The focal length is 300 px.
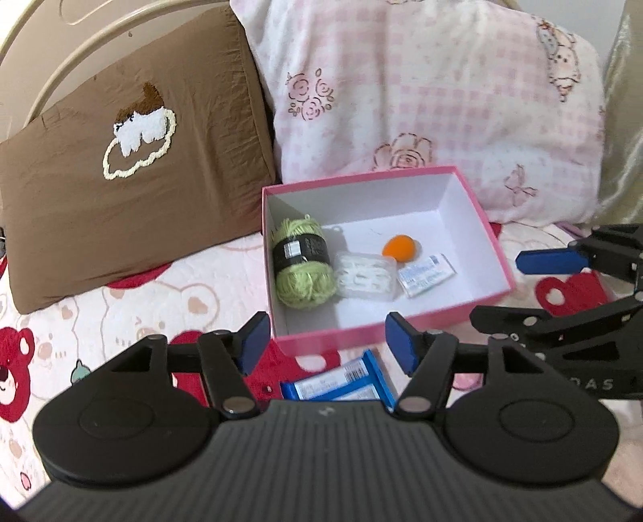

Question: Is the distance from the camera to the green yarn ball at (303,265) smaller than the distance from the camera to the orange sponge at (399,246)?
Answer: yes

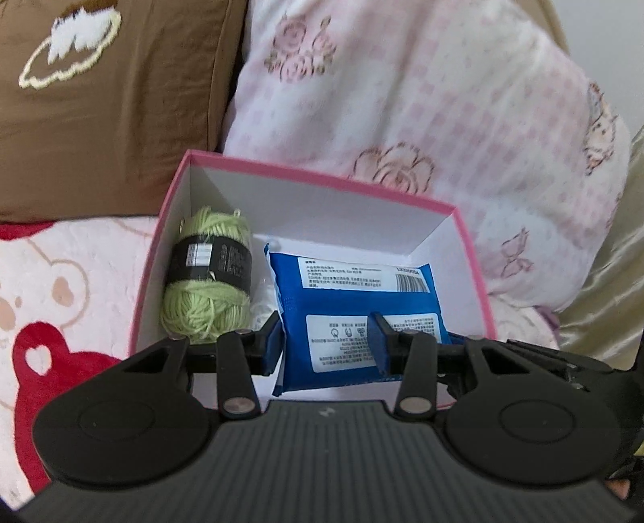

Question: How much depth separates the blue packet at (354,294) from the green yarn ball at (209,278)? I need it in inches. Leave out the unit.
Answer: 2.2

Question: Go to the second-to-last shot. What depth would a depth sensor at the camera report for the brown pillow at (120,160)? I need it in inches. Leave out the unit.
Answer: 14.3

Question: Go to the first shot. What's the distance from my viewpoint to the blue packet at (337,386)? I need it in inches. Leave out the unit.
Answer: 13.3

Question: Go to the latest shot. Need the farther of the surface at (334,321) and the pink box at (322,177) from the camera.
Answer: pink box at (322,177)

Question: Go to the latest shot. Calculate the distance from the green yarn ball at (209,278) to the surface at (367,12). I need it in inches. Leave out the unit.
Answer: 10.5

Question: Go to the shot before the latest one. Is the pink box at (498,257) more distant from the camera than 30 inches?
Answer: no

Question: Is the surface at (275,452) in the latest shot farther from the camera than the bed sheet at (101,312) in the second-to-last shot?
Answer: no

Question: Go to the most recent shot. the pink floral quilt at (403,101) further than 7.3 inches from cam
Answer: yes

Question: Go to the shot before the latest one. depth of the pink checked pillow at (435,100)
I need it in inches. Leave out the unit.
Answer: 14.6

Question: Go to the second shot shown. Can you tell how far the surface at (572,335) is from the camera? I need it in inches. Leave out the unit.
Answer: 23.8

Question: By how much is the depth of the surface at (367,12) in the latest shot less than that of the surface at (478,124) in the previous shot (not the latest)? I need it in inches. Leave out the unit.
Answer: 7.0

